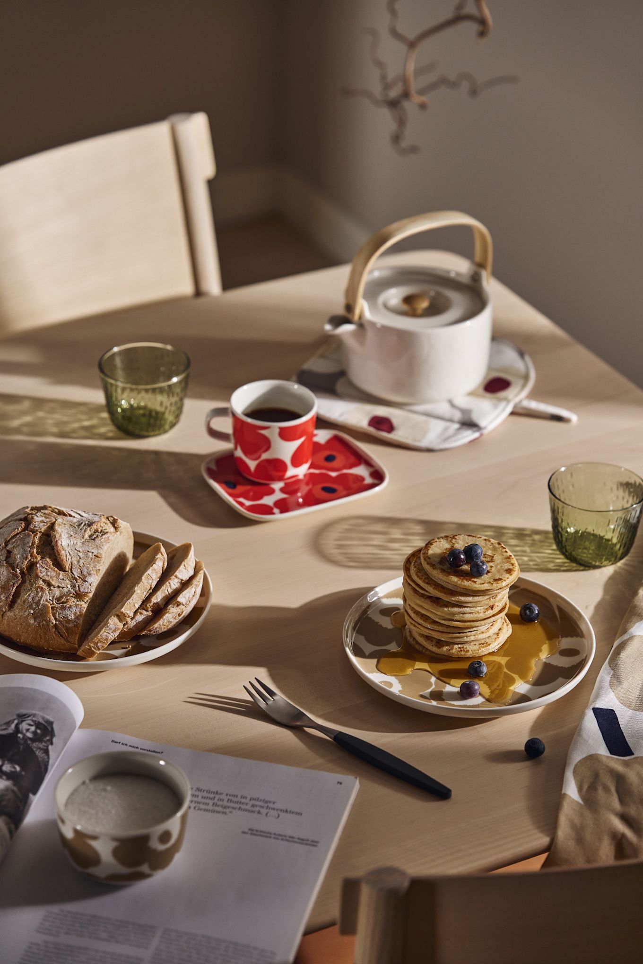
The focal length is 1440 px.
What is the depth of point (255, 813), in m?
1.032
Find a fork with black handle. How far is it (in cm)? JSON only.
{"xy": [343, 740], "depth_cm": 107.1}
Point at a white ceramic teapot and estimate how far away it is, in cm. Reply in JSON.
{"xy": [416, 319], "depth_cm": 139.2}
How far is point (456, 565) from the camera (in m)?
1.124
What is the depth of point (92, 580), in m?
1.143
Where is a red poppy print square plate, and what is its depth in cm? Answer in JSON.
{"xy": [308, 491], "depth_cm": 131.8}
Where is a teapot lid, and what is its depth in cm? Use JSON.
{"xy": [422, 297], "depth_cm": 140.2}
